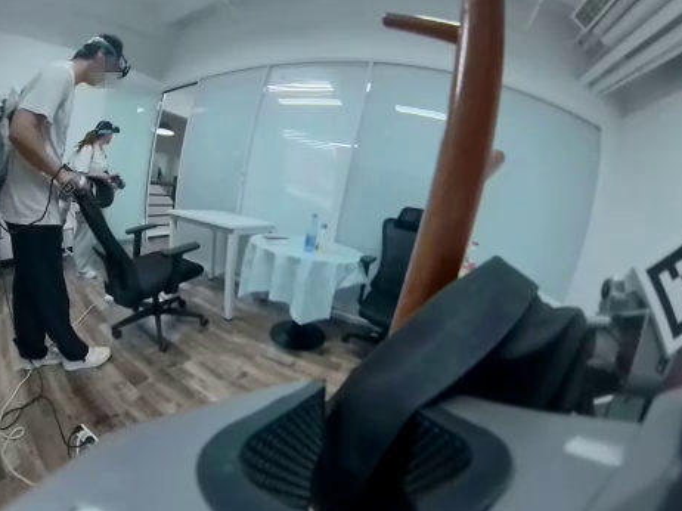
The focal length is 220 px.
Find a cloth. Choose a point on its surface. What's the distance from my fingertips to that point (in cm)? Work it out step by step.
Where the fingertips would meet: at (366, 376), depth ≈ 11.0 cm
Cloth: at (301, 279), depth ≈ 117.0 cm
Ahead = object depth - fingertip depth = 117.0 - 11.0 = 106.0 cm
Right of the fingertips ≈ -27.1 cm
Down from the fingertips ≈ -2.3 cm
Straight-line distance = sqrt(ahead^2 + right^2 + down^2) = sqrt(106.0^2 + (-27.1)^2 + (-2.3)^2) = 109.4 cm
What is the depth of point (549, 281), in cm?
162.2
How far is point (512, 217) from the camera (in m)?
1.611
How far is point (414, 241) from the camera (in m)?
1.643
